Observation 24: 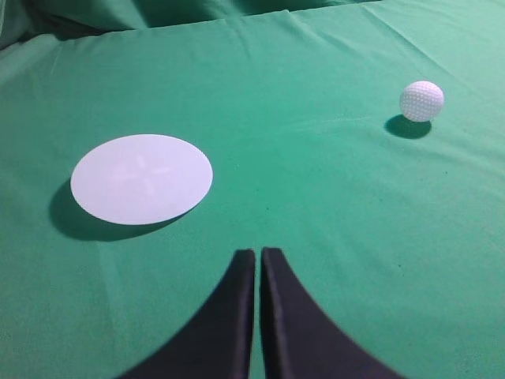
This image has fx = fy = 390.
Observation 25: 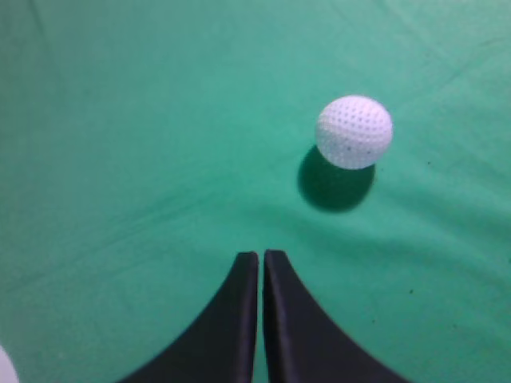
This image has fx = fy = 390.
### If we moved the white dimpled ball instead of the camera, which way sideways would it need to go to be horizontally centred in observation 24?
Left.

